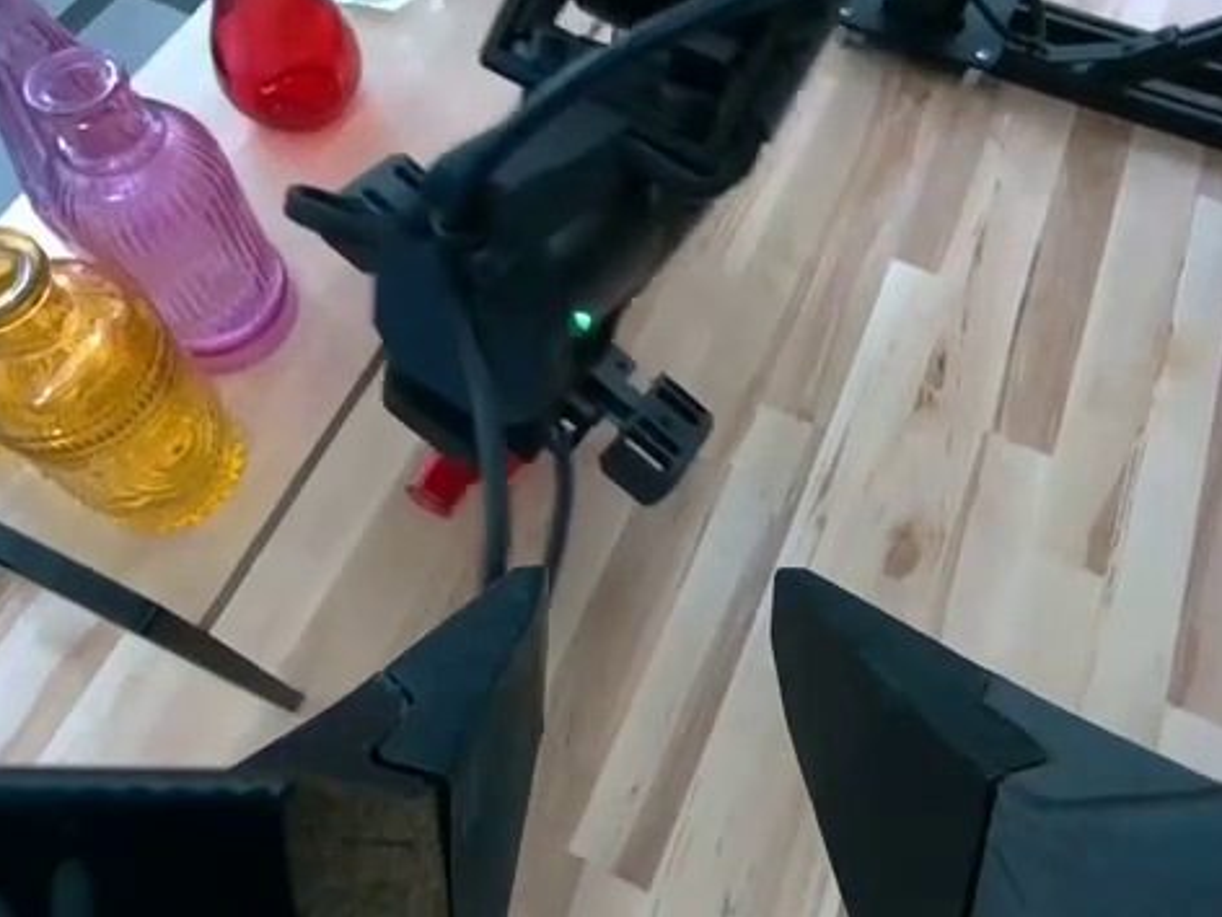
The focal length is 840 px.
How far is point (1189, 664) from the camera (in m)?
0.46
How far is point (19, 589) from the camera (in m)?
0.46
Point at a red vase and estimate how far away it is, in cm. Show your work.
Position in the image: (283, 37)
Endpoints: (213, 58), (358, 58)
Size in the image = 358 - 213 = 145 px
True size ≈ 6.5 cm
Depth = focal length * true size / size in the image = 840 * 6.5 / 145 = 37.7 cm
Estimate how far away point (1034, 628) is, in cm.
46.9
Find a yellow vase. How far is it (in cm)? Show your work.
Position in the image: (76, 384)
Endpoints: (21, 455), (138, 290)
Size in the image = sqrt((138 - 21)^2 + (455 - 290)^2) = 202 px
True size ≈ 6.1 cm
Depth = focal length * true size / size in the image = 840 * 6.1 / 202 = 25.4 cm
